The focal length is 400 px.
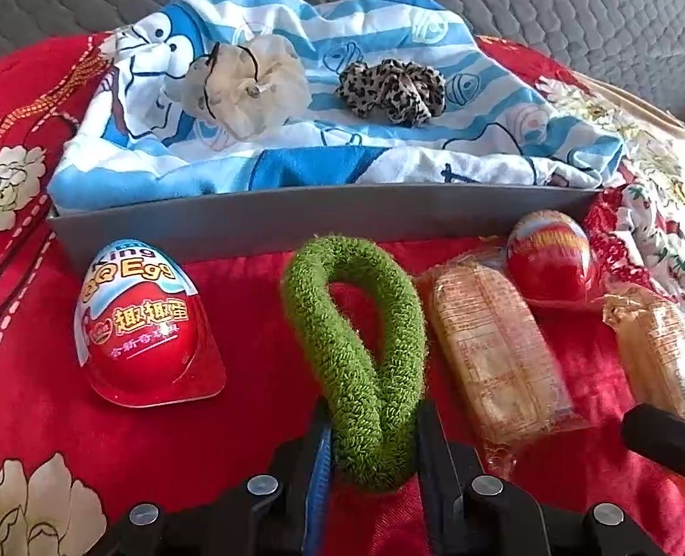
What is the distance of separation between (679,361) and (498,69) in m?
0.259

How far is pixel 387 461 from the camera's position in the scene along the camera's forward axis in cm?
9.8

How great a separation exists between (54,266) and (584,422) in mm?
250

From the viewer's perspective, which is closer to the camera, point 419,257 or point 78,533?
point 78,533

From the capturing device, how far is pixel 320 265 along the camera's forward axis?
14.2cm

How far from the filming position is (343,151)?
0.168m

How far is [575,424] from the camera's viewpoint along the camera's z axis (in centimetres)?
12.6

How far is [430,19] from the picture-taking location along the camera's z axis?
286 mm

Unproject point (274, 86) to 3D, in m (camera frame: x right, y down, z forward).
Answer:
(-0.043, -0.115, 0.217)

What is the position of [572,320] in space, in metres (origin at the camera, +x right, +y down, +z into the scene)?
(0.111, 0.019, 0.168)

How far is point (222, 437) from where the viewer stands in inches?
5.09

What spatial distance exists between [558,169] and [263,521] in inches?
8.12

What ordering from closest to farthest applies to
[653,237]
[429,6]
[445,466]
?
1. [445,466]
2. [653,237]
3. [429,6]

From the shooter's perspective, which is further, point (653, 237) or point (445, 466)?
point (653, 237)

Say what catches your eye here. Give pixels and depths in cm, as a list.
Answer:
- blue striped cloth [322, 124]: 24.4 cm
- grey tray [322, 223]: 17.9 cm

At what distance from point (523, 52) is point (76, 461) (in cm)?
62.3

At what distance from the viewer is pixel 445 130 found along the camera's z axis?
270mm

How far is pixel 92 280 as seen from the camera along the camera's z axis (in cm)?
12.2
